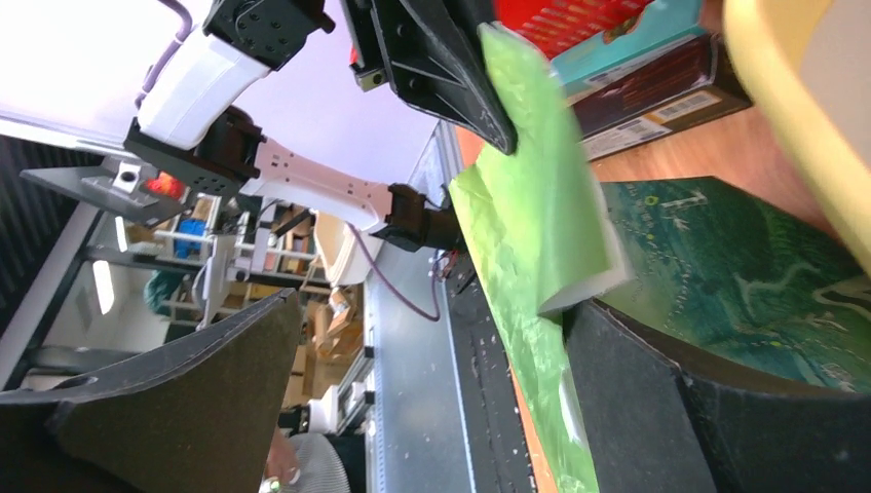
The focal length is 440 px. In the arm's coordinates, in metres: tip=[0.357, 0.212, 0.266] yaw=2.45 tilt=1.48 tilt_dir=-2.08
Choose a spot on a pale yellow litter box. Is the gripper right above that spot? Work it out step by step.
Pale yellow litter box: at (805, 31)
Where the gripper would land: (819, 370)
Offset right in the image ~ 0.088 m (as if seen from straight overhead; perspective puts the point's pixel left of the landing spot)
Offset up in the image ~ 0.127 m
Image right, in the arm's axes = (cos(yaw), sin(yaw)) = (cos(2.45), sin(2.45)) = (-0.770, 0.638)
Image up, in the arm's axes = (-sin(yaw), cos(yaw)) = (-0.638, -0.770)
Move = offset right * image right + offset up * image up = 0.088 * (-0.770, 0.638) + 0.127 * (-0.638, -0.770) = (-0.149, -0.042) m
Goal = tip + move = (0.357, 0.212) + (-0.149, -0.042) = (0.208, 0.170) m
Length of the move = sqrt((-0.149)**2 + (-0.042)**2) = 0.155 m
Lined up (within 0.02 m)? 0.155 >= 0.02, so no
